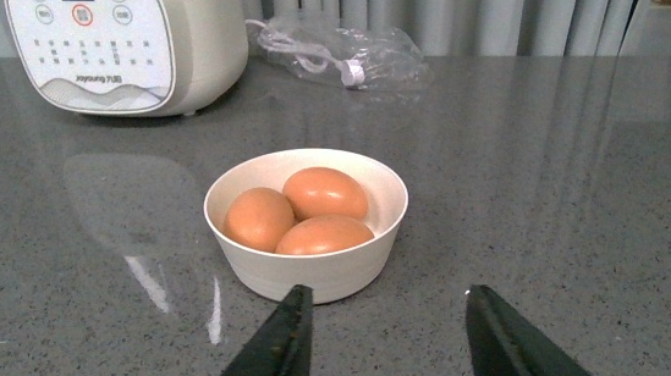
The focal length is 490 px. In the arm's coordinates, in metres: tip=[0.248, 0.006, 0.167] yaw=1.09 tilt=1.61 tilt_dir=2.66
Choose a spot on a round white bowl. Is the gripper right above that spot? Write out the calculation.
Round white bowl: at (311, 263)
Where the gripper would land: below the picture
Error right in the picture ≈ -0.025 m
Error up in the picture ≈ 0.119 m
Picture right, in the arm's axes = (cos(yaw), sin(yaw)) = (cos(1.09), sin(1.09)) = (0.462, 0.887)
Picture up, in the arm's axes = (-sin(yaw), cos(yaw)) = (-0.887, 0.462)
Move = error right * picture right + error up * picture up = -0.025 * (0.462, 0.887) + 0.119 * (-0.887, 0.462) = (-0.117, 0.033) m
Target = tip + move = (0.248, 0.006) + (-0.117, 0.033) = (0.131, 0.039) m
Length of the move = sqrt((-0.117)^2 + 0.033^2) = 0.122 m
Lined up (within 0.02 m)? 0.122 >= 0.02, so no
